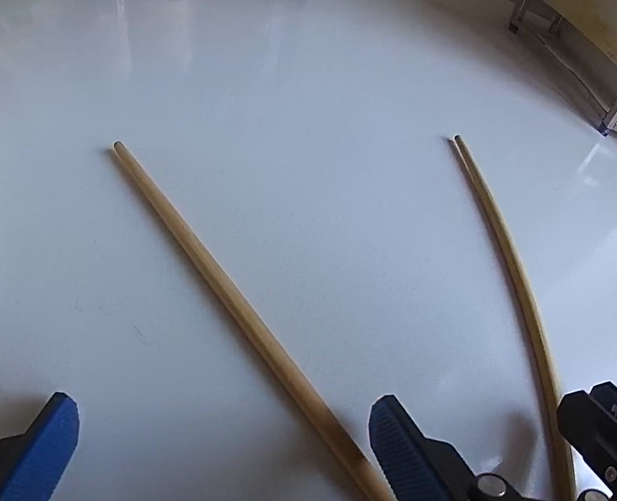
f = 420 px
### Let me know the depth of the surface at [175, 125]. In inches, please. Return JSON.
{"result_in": 7.5}

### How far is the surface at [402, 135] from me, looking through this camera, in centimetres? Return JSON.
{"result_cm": 22.3}

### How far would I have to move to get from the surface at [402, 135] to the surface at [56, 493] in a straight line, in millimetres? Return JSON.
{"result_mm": 228}

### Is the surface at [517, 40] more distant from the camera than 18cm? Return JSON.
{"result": true}

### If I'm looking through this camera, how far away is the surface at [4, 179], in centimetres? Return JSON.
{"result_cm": 15.0}

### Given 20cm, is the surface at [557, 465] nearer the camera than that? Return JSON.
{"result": true}

